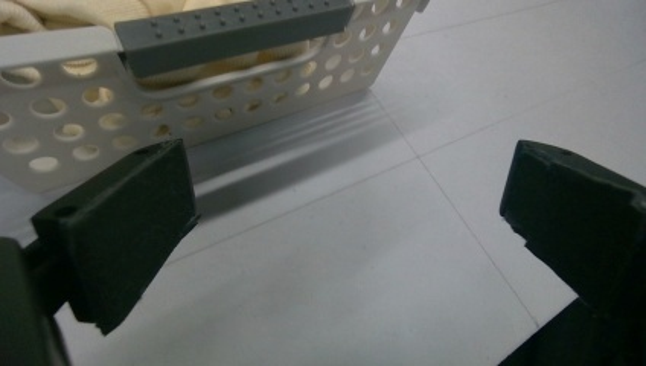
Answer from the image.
Q1. Is it more than 34 centimeters from the camera to the spot at pixel (x=29, y=23)? (Y/N)
A1. N

Q2. Does the spot at pixel (x=35, y=115) lie beyond 6 centimeters of the camera? (Y/N)
A2. Y

Q3. Compute the depth of the spot at pixel (x=271, y=73) in camera coordinates. [cm] A rough figure will do. Leave out the unit.
A3. 15

Q4. Is the spot at pixel (x=271, y=325) or the spot at pixel (x=450, y=226) the nearer one?
A4. spot at pixel (x=271, y=325)

Q5. At what distance from the camera does the spot at pixel (x=500, y=145) appear? [cm] A rough figure will do. Leave out the unit.
A5. 22

Q6. depth from camera for the spot at pixel (x=357, y=235)
[cm] A rough figure will do. Leave out the unit.
A6. 17

Q7. Let me check the distance from the spot at pixel (x=271, y=73) to the spot at pixel (x=271, y=325). [cm] A rough figure will do. Leave out the unit.
A7. 11

